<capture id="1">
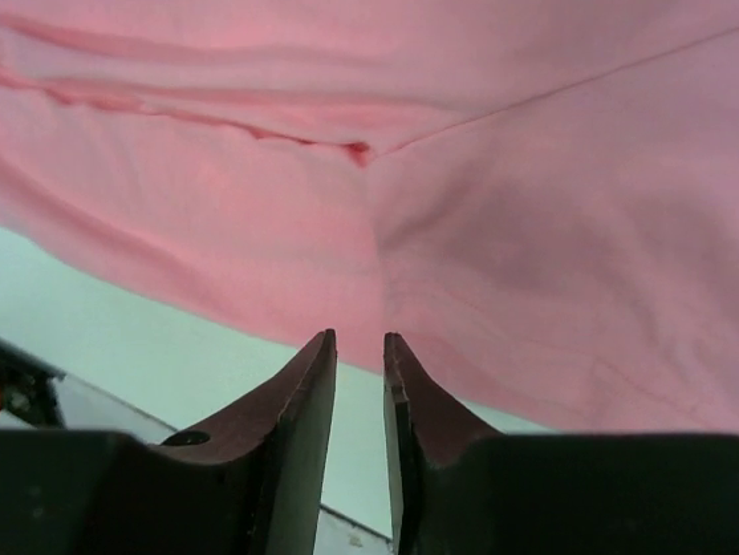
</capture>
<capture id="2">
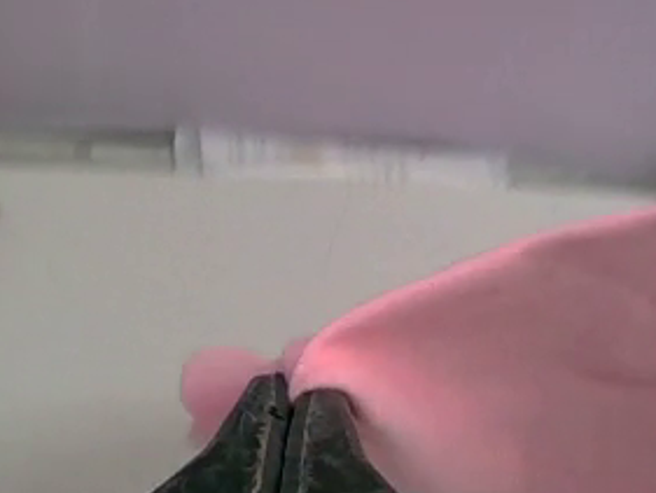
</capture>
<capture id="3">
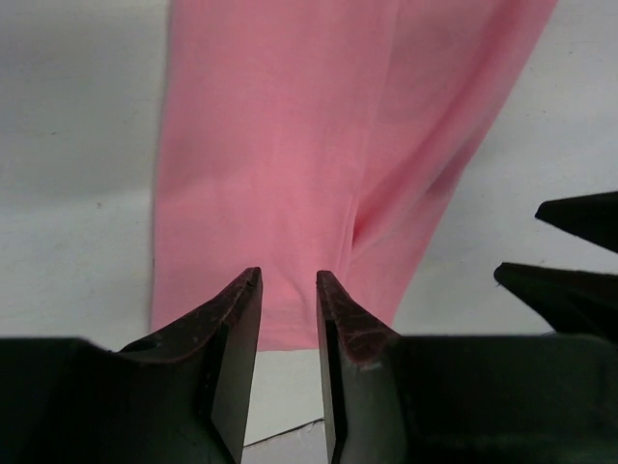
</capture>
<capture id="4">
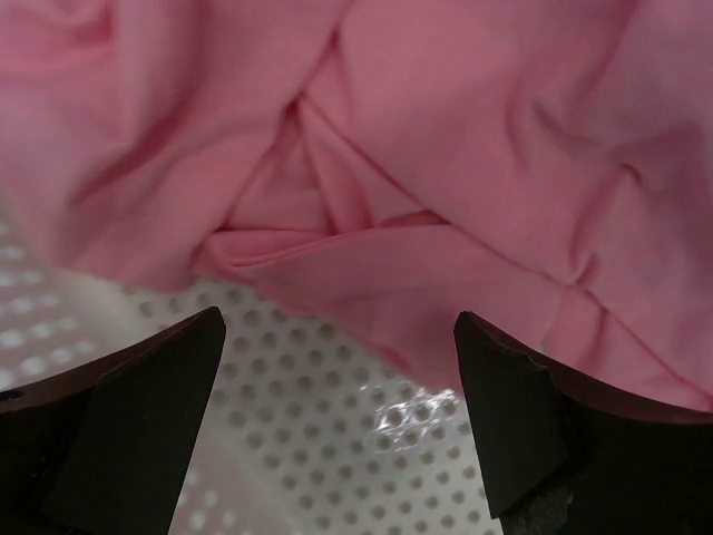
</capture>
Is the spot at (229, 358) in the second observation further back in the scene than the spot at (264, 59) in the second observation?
No.
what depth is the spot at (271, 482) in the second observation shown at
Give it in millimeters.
98
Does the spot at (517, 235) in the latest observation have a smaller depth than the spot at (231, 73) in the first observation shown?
Yes.
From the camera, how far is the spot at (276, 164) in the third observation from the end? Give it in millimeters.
822
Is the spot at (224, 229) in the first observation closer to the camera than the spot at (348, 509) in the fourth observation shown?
No.
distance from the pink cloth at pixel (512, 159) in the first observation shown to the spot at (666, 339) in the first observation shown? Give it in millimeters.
83
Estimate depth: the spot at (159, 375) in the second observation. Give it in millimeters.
653
